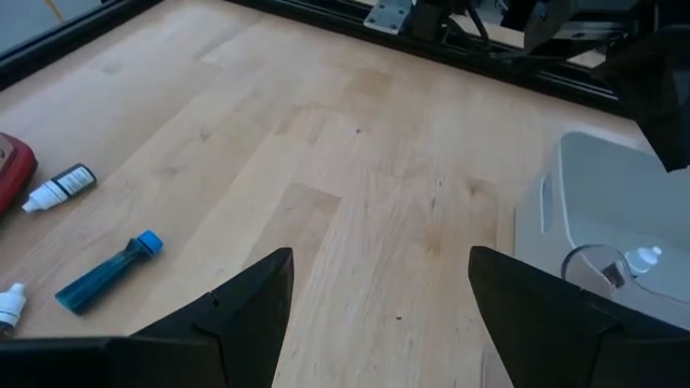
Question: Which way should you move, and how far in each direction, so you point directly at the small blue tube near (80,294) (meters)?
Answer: left 0.177m, then down 0.075m

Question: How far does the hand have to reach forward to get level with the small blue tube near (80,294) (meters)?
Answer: 0.084m

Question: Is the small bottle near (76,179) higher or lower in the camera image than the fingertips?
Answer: higher

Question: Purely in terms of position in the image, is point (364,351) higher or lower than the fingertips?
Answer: lower

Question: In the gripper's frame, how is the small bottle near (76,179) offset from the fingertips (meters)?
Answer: left 0.220m, then down 0.022m, then forward 0.158m

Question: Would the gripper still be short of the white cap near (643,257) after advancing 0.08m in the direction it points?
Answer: yes

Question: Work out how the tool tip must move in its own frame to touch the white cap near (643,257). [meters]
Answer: right 0.214m, then down 0.077m, then forward 0.136m

